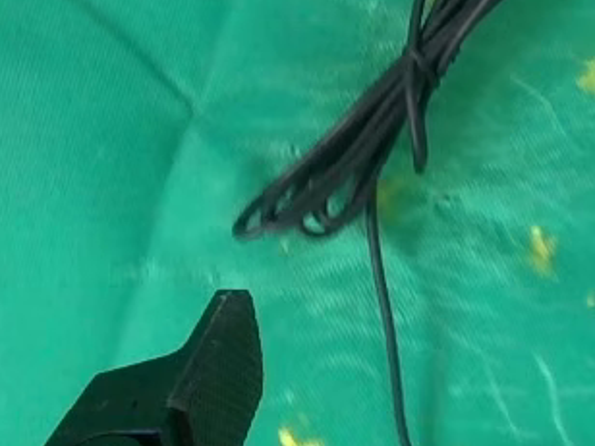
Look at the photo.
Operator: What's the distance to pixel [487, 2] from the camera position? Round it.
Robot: 24 centimetres
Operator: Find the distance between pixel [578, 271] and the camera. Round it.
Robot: 27 centimetres
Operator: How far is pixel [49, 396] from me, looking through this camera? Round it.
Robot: 25 centimetres
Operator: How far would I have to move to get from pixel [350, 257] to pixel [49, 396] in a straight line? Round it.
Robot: 9 centimetres
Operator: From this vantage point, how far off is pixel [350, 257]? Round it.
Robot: 26 centimetres
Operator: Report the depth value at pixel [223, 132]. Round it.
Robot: 25 centimetres
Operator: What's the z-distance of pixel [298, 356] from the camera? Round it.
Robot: 26 centimetres
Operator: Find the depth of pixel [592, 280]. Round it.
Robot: 27 centimetres
